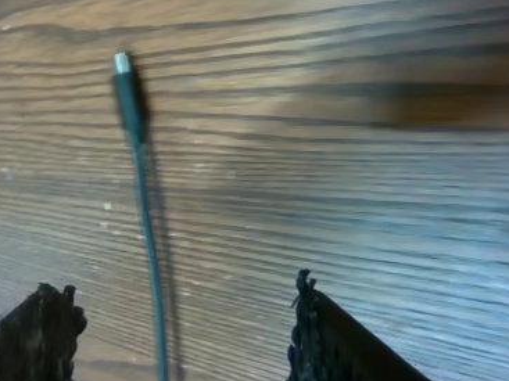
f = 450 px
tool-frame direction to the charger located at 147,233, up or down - Down.
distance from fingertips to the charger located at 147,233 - 9.0 centimetres.
